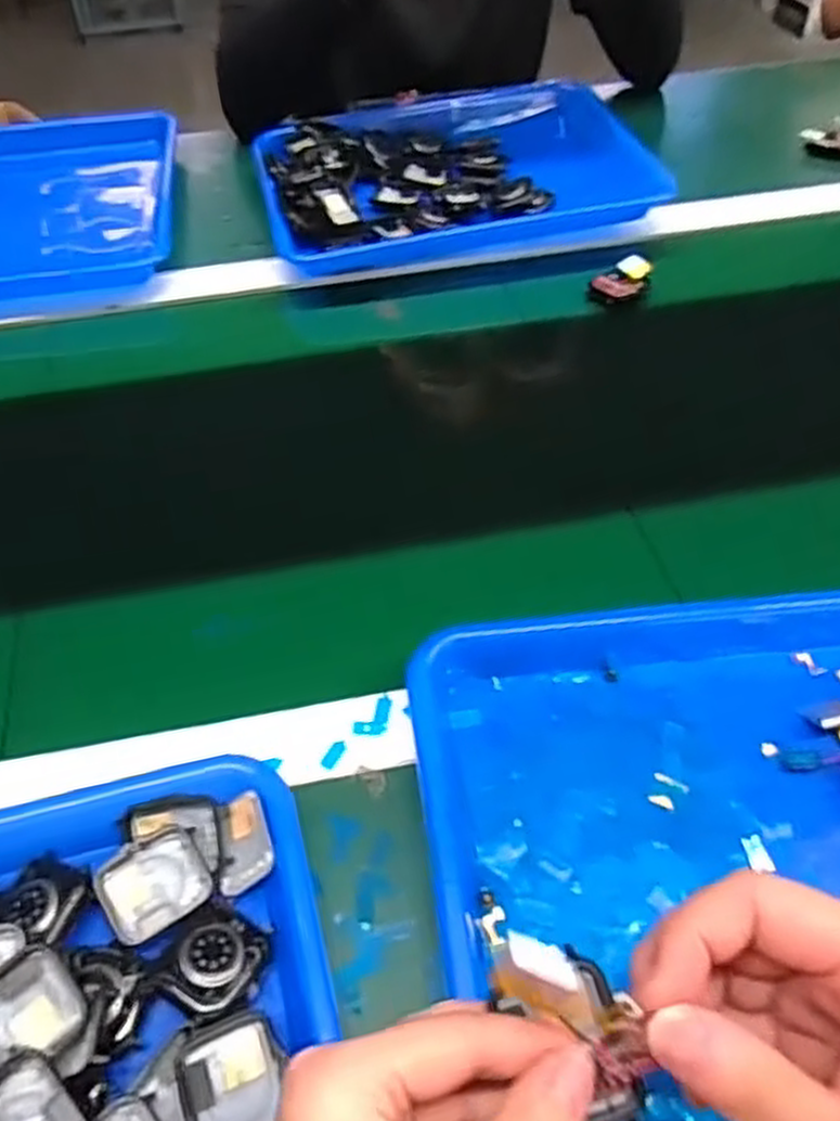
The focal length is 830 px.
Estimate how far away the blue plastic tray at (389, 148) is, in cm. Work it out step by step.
Edge pixels: (264, 208), (648, 147)
Actual span: about 35.9 cm
Span in pixels = sqrt((648 - 264)^2 + (208 - 147)^2) = 389 px
Distance = focal length * actual span / span in pixels = 830 * 35.9 / 389 = 76.6 cm
